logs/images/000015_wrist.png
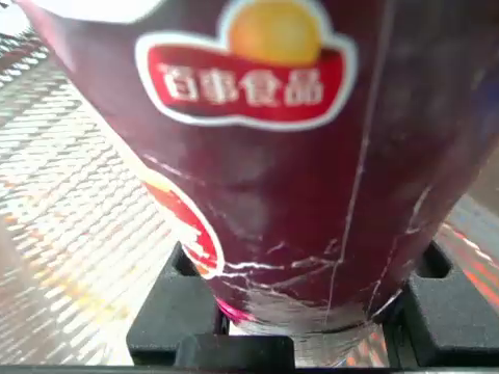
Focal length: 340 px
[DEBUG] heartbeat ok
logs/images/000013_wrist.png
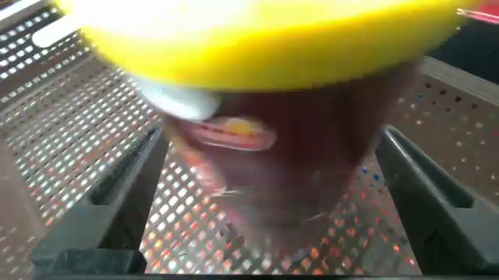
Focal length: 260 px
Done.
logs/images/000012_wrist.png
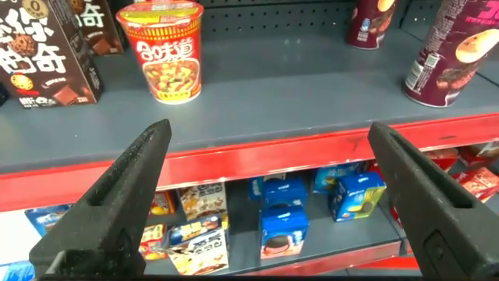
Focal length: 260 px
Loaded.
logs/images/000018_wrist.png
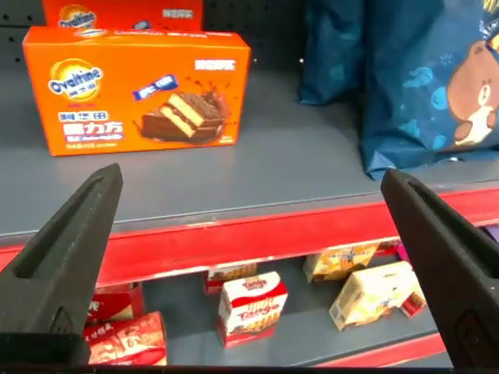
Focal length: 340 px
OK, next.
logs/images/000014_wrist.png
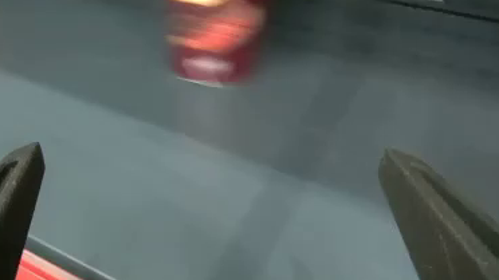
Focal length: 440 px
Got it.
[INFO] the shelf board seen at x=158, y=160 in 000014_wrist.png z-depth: 302 mm.
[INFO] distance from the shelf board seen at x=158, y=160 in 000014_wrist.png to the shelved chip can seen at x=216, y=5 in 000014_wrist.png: 124 mm.
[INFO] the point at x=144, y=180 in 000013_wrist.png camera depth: 97 mm.
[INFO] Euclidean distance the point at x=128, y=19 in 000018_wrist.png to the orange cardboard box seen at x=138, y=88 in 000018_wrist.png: 160 mm.
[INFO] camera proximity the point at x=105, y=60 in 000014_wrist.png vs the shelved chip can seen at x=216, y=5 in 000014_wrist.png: The shelved chip can seen at x=216, y=5 in 000014_wrist.png.
